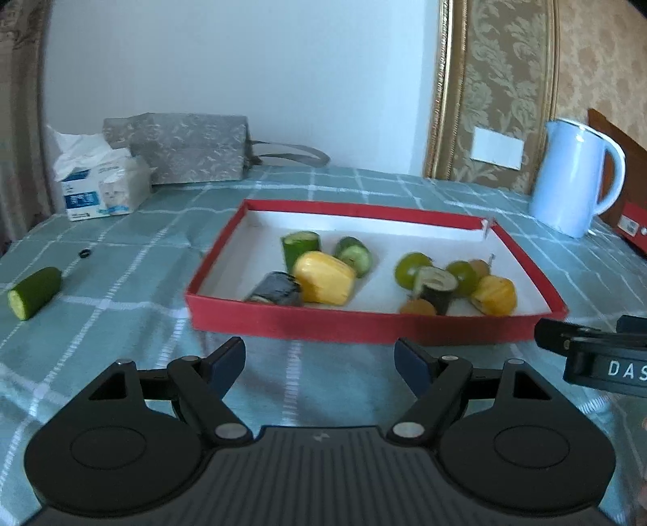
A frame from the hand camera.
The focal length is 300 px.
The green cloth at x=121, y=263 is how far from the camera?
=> 0.275 m
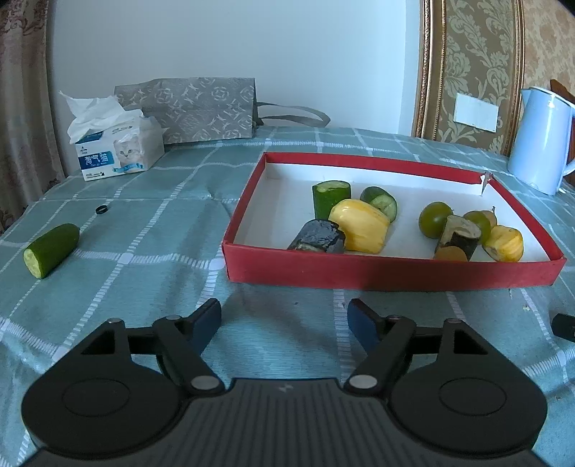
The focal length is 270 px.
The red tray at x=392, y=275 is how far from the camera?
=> 0.165 m
